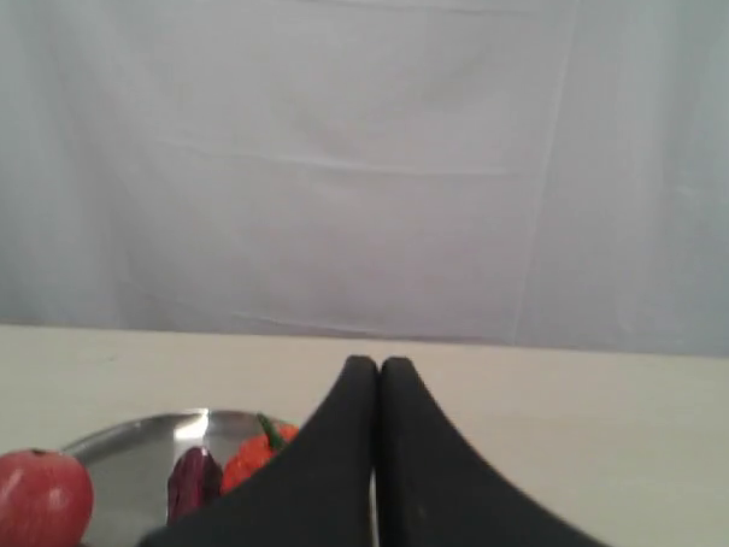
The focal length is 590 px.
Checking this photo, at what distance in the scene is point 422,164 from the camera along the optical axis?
2.641 ft

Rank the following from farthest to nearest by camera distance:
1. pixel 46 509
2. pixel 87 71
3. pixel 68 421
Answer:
pixel 87 71 > pixel 68 421 > pixel 46 509

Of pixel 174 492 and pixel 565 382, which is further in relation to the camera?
pixel 565 382

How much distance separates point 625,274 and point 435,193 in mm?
291

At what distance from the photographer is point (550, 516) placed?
6.6cm

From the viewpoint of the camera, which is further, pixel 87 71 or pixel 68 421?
pixel 87 71

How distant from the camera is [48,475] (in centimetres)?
38.0

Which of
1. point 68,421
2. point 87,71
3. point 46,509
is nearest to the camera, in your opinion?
point 46,509

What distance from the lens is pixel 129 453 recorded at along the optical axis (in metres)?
0.530

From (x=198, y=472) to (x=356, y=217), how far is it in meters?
0.454

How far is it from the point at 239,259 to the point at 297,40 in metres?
0.310

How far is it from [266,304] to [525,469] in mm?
468

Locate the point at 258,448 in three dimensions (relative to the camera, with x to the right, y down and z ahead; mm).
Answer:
(-82, 135, 467)

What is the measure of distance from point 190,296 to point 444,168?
0.408m

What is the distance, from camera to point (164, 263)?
0.858 m

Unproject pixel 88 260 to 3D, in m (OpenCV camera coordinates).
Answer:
(-0.401, -0.019, 0.870)

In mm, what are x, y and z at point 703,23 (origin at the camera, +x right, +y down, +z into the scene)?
(412, -305, 718)

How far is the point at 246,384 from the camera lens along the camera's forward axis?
657 millimetres

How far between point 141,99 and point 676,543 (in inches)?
29.87

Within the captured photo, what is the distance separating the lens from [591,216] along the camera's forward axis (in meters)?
0.817

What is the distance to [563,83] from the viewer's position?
762mm

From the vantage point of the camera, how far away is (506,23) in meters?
0.742

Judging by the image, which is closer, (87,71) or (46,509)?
(46,509)
